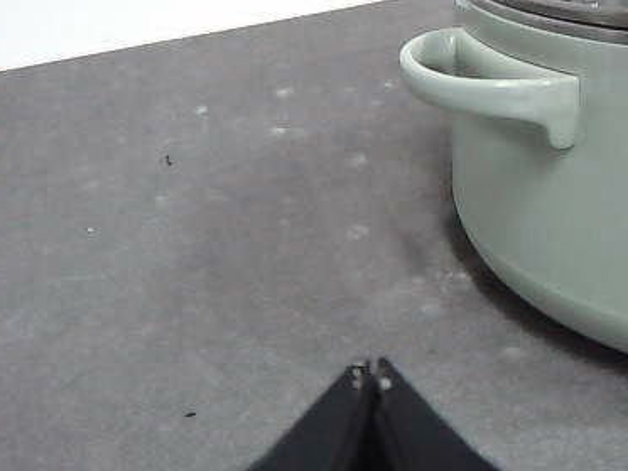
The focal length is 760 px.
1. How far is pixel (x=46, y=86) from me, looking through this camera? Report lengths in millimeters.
695mm
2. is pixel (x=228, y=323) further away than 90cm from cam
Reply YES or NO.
NO
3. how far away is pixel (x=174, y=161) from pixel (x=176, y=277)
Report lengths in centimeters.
14.3cm
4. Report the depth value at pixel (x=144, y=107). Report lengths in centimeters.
61.6cm
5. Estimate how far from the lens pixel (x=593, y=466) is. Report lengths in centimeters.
25.5cm
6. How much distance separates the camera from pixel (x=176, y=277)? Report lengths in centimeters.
39.6cm
